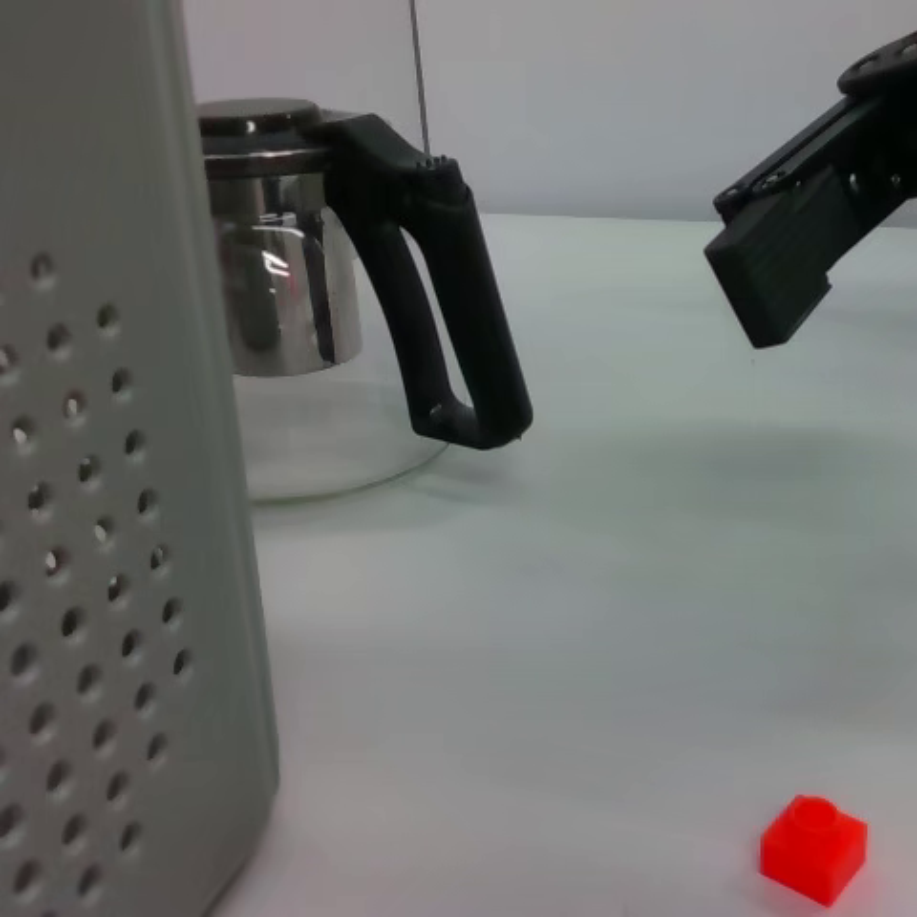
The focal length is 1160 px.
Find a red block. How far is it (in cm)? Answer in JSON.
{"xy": [814, 845], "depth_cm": 22.7}
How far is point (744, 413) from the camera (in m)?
0.453
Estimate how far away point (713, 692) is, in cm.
28.8
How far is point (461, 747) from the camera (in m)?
0.272
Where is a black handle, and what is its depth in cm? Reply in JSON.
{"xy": [463, 287], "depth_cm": 35.6}
